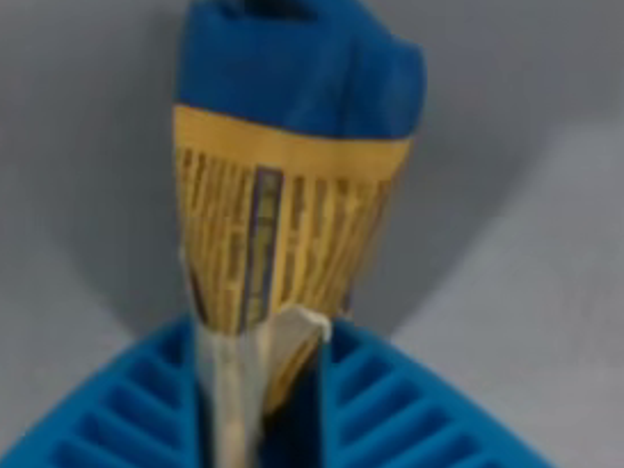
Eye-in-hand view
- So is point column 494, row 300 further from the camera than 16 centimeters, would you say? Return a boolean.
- true
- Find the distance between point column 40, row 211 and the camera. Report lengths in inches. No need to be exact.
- 8 inches
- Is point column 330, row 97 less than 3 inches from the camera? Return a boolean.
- false
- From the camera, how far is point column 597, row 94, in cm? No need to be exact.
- 19 centimeters
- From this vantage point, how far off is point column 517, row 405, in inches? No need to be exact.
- 8 inches
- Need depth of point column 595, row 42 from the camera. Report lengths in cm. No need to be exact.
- 19 centimeters
